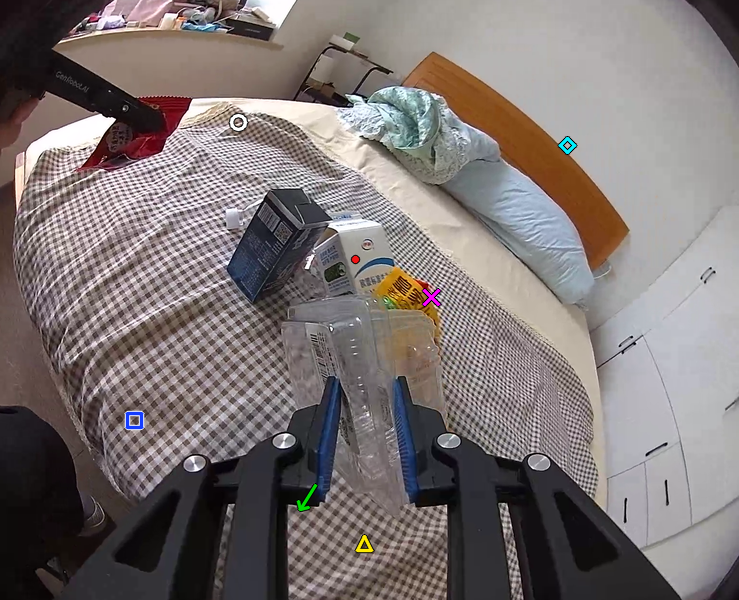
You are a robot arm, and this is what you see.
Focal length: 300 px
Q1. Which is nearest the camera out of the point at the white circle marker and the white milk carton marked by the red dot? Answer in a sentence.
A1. The white milk carton marked by the red dot is closest.

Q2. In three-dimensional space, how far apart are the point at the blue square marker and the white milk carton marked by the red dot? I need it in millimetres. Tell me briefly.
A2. Somewhere around 300 mm.

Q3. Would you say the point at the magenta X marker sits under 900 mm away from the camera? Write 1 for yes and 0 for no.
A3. 1

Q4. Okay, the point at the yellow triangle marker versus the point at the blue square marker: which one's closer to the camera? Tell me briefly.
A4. The point at the blue square marker, I think.

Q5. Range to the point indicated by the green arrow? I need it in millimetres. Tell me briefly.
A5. Its depth is about 239 mm.

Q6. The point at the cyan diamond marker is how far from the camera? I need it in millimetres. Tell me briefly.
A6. That's 1378 mm.

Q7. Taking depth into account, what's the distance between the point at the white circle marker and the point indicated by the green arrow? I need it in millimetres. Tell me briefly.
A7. Just about 789 mm.

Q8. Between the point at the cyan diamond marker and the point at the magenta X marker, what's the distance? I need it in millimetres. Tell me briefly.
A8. They're about 1665 mm apart.

